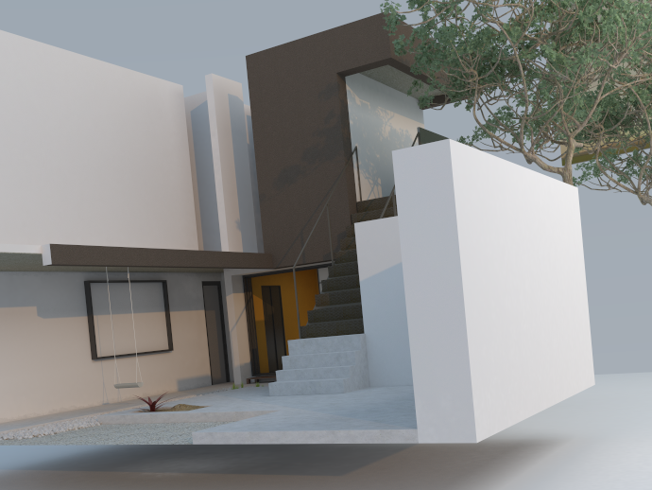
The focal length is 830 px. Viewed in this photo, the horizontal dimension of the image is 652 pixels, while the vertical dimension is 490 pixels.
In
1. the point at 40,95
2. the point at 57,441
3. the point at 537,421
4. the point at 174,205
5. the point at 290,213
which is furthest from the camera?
the point at 174,205

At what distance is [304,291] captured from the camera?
17.8 meters

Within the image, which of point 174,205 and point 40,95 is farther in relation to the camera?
point 174,205

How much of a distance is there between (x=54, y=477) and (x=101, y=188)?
5316 millimetres

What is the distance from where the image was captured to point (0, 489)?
32.4 feet

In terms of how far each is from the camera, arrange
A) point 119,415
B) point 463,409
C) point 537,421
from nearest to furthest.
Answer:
point 463,409, point 119,415, point 537,421

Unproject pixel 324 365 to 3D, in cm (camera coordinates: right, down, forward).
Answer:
(-2, 164, 1129)

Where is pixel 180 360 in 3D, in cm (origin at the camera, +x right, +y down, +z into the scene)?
(-268, 212, 1516)

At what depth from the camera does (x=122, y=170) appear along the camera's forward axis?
572 inches

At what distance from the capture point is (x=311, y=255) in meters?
14.3

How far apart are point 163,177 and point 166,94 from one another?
5.36 feet

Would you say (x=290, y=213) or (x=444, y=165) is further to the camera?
(x=290, y=213)

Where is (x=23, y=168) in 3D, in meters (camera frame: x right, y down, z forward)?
(-4.59, -1.16, 12.59)

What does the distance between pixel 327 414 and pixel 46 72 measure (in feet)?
26.3

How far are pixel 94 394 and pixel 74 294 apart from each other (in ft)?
5.41

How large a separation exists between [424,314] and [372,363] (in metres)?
4.77

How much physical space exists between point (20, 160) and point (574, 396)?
32.7ft

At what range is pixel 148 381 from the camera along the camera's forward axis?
14319mm

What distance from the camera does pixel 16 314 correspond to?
39.5ft

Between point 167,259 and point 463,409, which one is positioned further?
point 167,259

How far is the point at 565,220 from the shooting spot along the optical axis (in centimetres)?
963

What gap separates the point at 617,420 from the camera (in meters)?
11.3

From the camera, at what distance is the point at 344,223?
46.1 feet
